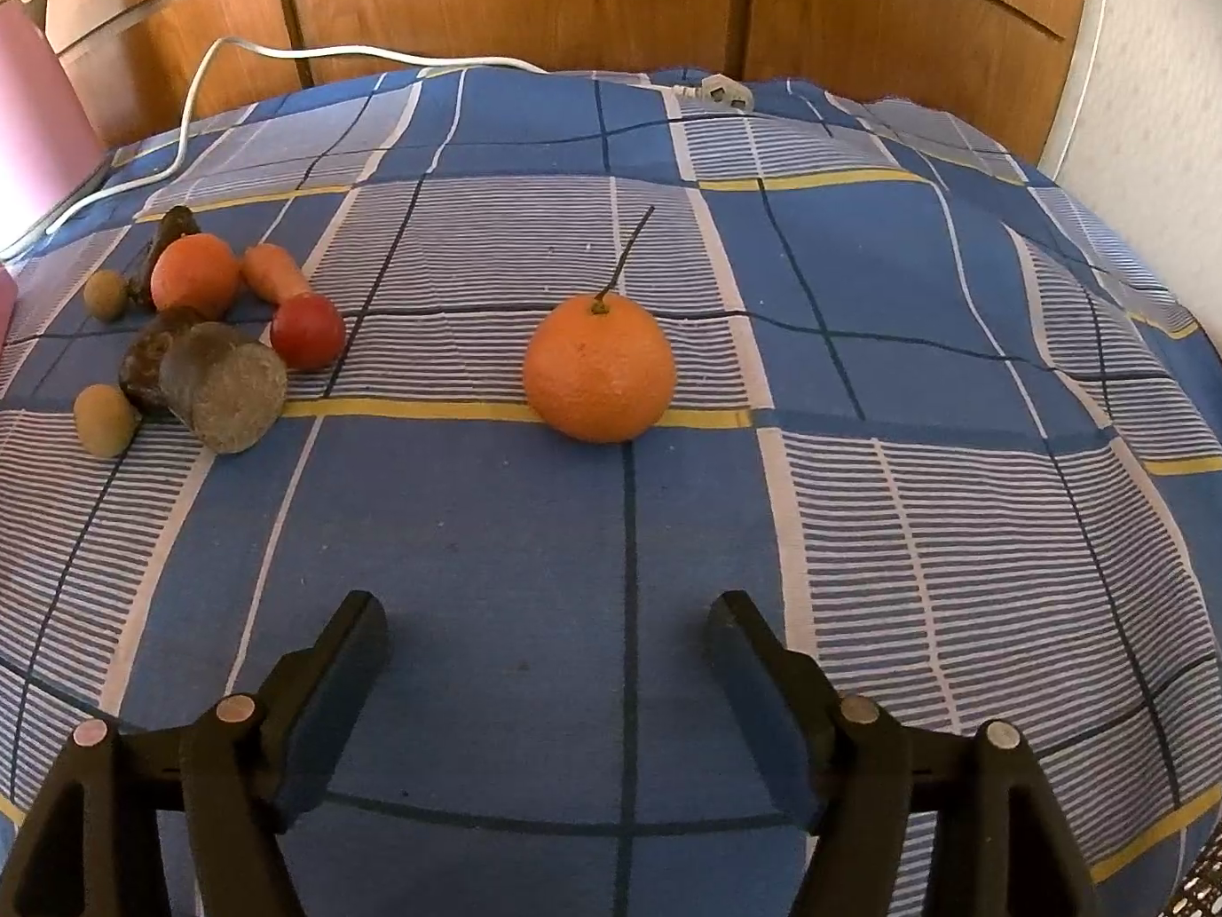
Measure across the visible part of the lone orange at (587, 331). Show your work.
Real size ≈ 3.3 cm
Edge pixels: (529, 340), (657, 322)
Size in the image = √((657 − 529)² + (340 − 322)²) = 129 px
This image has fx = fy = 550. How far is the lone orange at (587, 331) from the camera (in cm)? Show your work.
Depth = focal length × real size / size in the image = 550 × 3.3 / 129 = 14.1 cm
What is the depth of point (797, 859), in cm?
7.9
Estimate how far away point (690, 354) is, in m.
0.171
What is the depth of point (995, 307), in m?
0.188
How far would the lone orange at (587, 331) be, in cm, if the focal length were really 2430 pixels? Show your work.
Depth = focal length × real size / size in the image = 2430 × 3.3 / 129 = 62.2 cm
